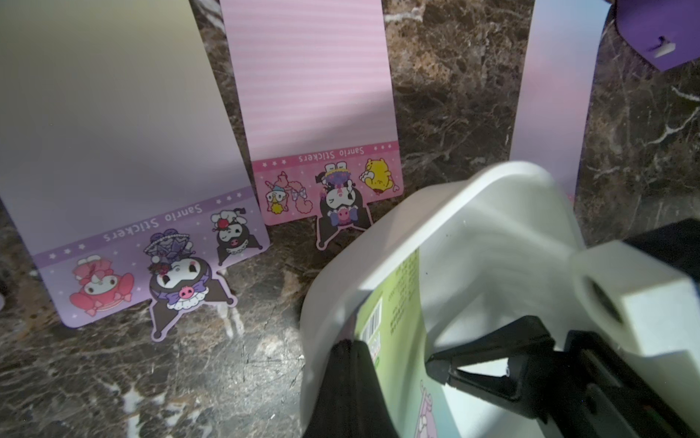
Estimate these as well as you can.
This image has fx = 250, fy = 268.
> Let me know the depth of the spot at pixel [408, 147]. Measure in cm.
About 17.0 centimetres from the camera.
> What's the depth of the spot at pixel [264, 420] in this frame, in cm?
About 15.0 centimetres.
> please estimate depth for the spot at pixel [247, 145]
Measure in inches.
Roughly 5.2 inches from the viewpoint.
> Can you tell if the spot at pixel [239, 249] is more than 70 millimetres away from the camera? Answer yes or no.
yes
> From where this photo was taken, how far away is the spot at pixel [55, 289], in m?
About 0.108 metres from the camera.
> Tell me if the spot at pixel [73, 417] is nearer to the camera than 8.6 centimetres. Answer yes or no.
no
